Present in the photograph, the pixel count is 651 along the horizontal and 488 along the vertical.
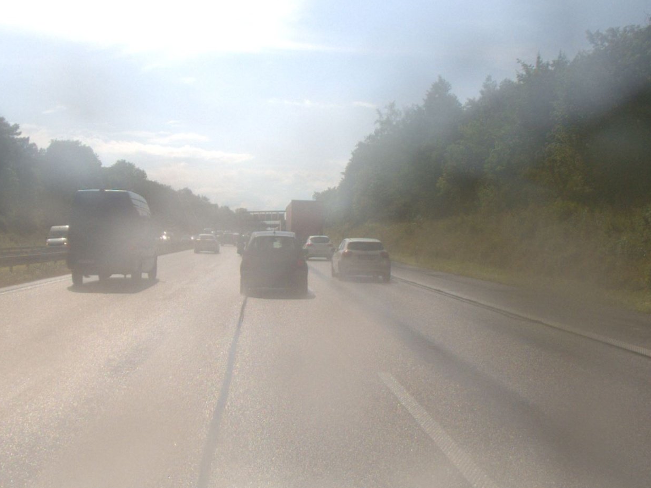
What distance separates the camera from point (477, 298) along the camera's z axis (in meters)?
21.1

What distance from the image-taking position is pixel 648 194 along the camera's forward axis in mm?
33769

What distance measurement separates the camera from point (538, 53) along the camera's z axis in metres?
60.6

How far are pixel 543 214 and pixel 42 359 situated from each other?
3724cm

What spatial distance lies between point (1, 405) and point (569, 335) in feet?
28.9

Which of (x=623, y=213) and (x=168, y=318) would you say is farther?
(x=623, y=213)

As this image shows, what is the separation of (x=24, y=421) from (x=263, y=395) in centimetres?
223

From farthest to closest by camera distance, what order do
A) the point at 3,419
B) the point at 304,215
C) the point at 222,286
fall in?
the point at 304,215
the point at 222,286
the point at 3,419

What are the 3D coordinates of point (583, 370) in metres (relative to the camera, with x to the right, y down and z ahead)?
(2.93, 1.37, 9.92)

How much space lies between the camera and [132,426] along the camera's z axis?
676 cm

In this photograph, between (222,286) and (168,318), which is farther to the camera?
(222,286)

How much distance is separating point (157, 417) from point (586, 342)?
752 centimetres

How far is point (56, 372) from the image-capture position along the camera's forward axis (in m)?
9.17

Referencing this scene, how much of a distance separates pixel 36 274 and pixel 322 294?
436 inches

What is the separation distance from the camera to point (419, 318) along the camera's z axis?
15920 mm

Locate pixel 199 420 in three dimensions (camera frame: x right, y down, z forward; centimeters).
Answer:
(-104, 138, 701)

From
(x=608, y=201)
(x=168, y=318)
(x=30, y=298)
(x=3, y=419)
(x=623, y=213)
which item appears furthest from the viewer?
(x=608, y=201)

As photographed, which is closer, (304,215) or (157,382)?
(157,382)

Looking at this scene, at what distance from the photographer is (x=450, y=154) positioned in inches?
2759

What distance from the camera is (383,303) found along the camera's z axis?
1914cm

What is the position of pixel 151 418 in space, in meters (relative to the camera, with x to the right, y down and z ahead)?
(-1.43, 1.37, 6.98)

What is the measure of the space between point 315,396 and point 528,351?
4399 millimetres

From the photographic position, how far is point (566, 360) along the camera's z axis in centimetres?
1076
